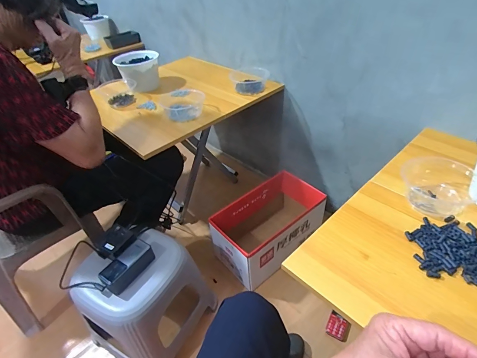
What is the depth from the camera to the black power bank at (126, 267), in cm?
73.7
